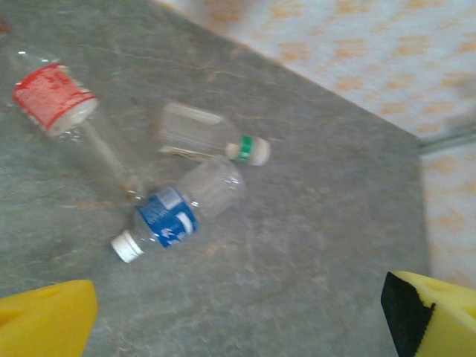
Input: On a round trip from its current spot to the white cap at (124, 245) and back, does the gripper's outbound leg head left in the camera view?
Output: Yes.
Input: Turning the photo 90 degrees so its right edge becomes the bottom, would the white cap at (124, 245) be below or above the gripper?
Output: Above.
